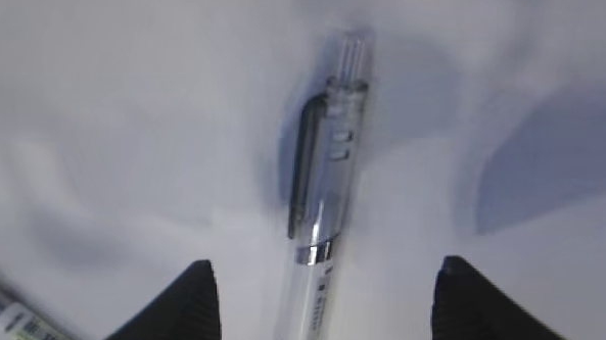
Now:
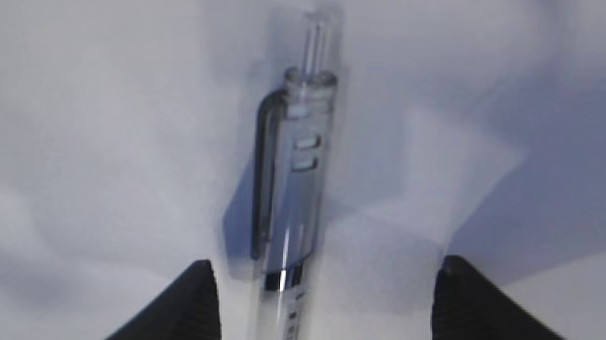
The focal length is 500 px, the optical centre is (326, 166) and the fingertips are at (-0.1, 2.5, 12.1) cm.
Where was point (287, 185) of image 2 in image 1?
[323, 171]
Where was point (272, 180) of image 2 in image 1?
[310, 168]
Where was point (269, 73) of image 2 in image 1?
[312, 79]
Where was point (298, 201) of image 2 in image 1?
[331, 186]
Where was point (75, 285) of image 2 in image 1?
[125, 253]
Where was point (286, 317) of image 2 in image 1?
[315, 288]
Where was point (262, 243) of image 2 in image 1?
[297, 225]
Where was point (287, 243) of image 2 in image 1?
[320, 222]
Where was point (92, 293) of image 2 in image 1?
[140, 261]
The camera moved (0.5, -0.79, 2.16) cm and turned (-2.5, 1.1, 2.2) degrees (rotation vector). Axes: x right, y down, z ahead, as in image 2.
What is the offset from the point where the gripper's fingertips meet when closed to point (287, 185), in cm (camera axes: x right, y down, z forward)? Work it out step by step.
Same point in image 1: (323, 171)
Lens distortion: small
Corrected for the turn = (323, 171) rotated by (2.5, -1.1, -2.2) degrees = (313, 149)
Disparity in y = 149 − 185 = -36 px
Pixels from centre = 149 − 166 = -17 px
Depth = (focal length × move down − pixels from centre × move ahead) ÷ disparity = (500 × (-0.79) − (-17) × 2.16) ÷ (-36) = (-395 − (-36.72)) ÷ (-36) = -358.28 ÷ (-36) = 10.0 cm
Right of the camera = (x − centre x) × depth ÷ focal length = (287 − 326) × 10.0 ÷ 500 = -0.8 cm
Down from the camera = (y − centre y) × depth ÷ focal length = (185 − 166) × 10.0 ÷ 500 = 0.4 cm
From the fingertips = (right, down, depth) − fingertips = (-0.8, 0.4, 10.0) − (-0.1, 2.5, 12.1) = (-0.7, -2.1, -2.1) cm
Between the fingers? no
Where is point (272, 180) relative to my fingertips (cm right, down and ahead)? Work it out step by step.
Same point in image 1: (310, 168)
Lens distortion: small
Corrected for the turn = (310, 168) rotated by (2.5, -1.1, -2.2) degrees = (300, 147)
Disparity in y = 147 − 180 = -33 px
Pixels from centre = 147 − 166 = -19 px
Depth = (focal length × move down − pixels from centre × move ahead) ÷ disparity = (500 × (-0.79) − (-19) × 2.16) ÷ (-33) = (-395 − (-41.04)) ÷ (-33) = -353.96 ÷ (-33) = 10.7 cm
Right of the camera = (x − centre x) × depth ÷ focal length = (272 − 326) × 10.7 ÷ 500 = -1.2 cm
Down from the camera = (y − centre y) × depth ÷ focal length = (180 − 166) × 10.7 ÷ 500 = 0.3 cm
From the fingertips = (right, down, depth) − fingertips = (-1.2, 0.3, 10.7) − (-0.1, 2.5, 12.1) = (-1.1, -2.2, -1.4) cm
Between the fingers? no
